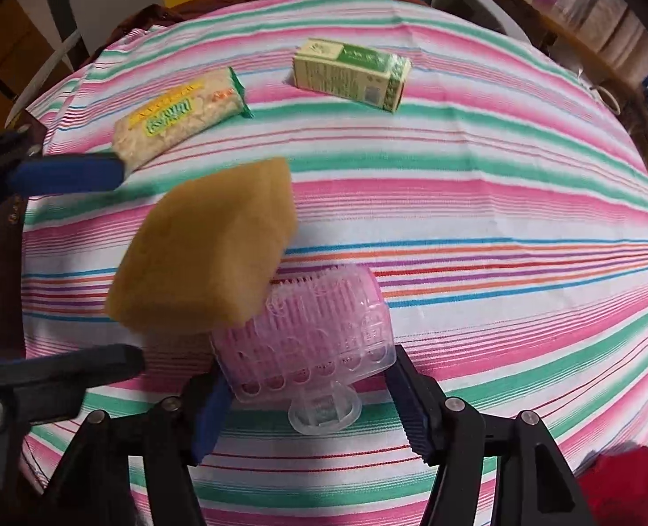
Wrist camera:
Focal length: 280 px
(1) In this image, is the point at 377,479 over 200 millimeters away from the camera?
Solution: No
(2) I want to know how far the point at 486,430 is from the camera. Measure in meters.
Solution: 0.06
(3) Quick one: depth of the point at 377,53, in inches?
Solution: 5
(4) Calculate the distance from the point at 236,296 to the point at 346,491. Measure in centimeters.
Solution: 11
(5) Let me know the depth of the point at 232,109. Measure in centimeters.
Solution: 15
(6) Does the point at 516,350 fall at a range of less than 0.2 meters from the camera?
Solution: Yes
